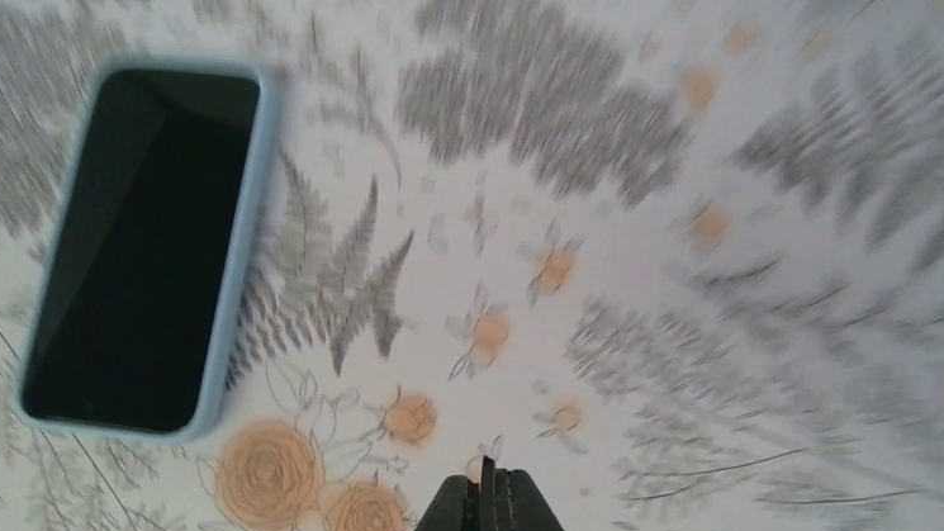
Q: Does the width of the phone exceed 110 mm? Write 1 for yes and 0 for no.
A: 0
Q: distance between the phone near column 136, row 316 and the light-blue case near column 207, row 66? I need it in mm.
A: 104 mm.
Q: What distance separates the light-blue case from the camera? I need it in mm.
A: 218 mm.
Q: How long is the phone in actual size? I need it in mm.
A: 149 mm.
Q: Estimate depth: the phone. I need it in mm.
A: 202 mm.
